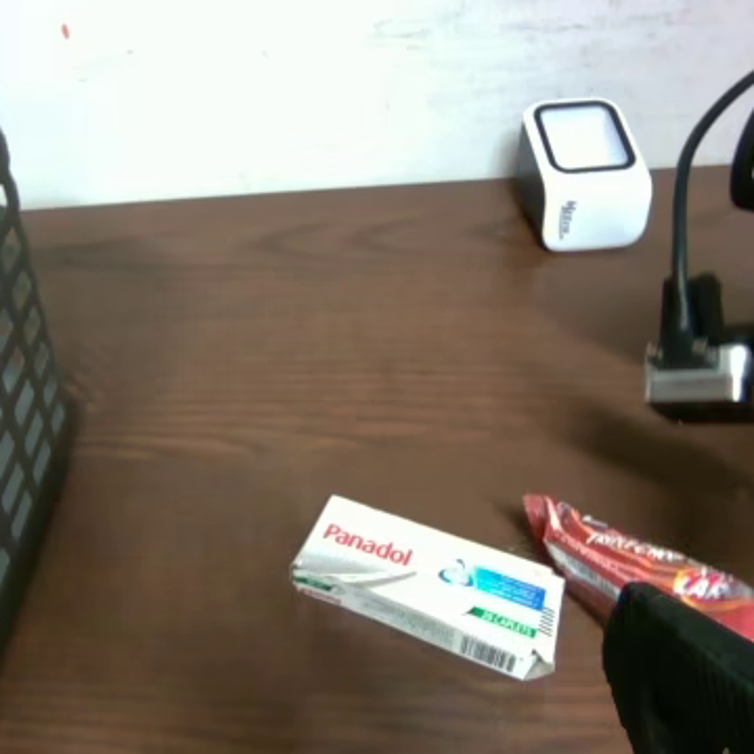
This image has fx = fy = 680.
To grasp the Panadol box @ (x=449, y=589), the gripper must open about 54 millimetres.
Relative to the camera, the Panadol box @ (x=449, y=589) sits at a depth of 331 millimetres.
